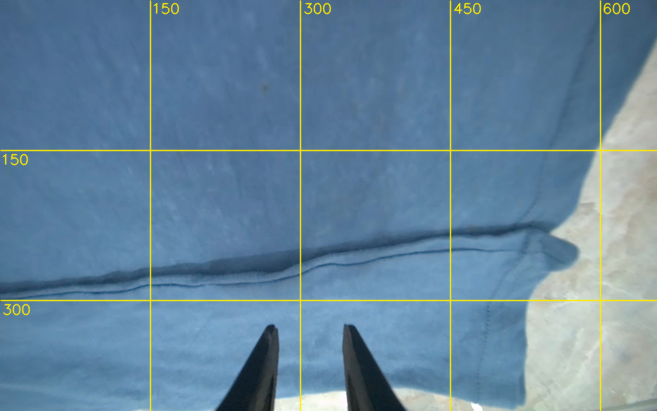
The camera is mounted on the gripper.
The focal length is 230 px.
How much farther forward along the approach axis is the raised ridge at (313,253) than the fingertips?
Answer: 0.023 m
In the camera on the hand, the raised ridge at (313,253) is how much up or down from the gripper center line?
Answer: 0.021 m up
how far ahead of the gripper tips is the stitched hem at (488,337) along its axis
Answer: 0.027 m
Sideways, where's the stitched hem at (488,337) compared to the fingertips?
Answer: 0.101 m to the right
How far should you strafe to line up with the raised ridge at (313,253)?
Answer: 0.002 m to the left
